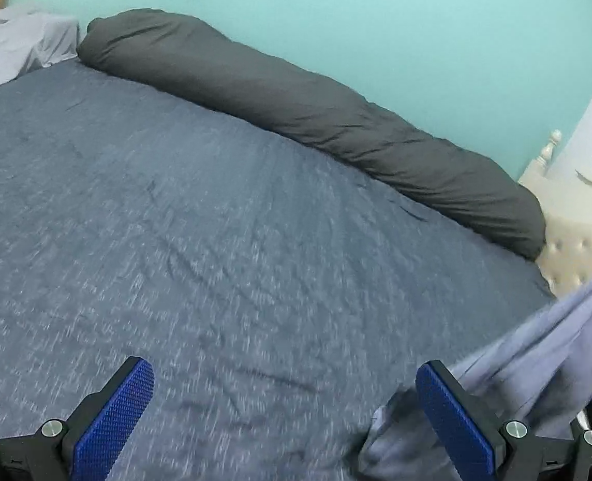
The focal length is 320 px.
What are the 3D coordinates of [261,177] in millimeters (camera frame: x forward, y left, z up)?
(614, 67, 123)

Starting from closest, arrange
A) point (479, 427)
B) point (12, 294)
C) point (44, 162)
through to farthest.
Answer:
point (479, 427)
point (12, 294)
point (44, 162)

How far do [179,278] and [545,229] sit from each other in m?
1.314

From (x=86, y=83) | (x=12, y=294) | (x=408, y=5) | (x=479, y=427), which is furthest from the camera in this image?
(x=408, y=5)

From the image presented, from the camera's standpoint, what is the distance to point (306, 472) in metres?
0.229

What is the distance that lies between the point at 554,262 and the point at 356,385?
43.79 inches

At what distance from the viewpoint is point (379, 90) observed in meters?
1.069

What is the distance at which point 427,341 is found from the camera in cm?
45.9

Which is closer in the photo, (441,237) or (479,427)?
(479,427)

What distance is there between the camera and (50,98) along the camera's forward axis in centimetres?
51.4

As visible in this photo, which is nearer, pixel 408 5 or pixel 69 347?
pixel 69 347

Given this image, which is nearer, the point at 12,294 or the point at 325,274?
the point at 12,294

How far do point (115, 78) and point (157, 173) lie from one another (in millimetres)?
503

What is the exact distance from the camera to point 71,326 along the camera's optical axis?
0.770ft

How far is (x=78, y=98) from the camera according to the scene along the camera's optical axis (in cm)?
56.1

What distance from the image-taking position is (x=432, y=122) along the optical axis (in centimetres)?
112.8

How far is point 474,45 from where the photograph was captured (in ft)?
3.026

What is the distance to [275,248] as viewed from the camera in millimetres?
468

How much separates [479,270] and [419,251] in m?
0.252

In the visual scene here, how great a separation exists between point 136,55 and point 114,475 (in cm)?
92.2

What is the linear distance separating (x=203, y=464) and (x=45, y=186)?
1.329 ft

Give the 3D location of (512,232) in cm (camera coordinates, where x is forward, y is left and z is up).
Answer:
(94.8, -77.4, 4.5)

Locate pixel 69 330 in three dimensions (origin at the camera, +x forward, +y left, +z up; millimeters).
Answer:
(231, 210, -79)
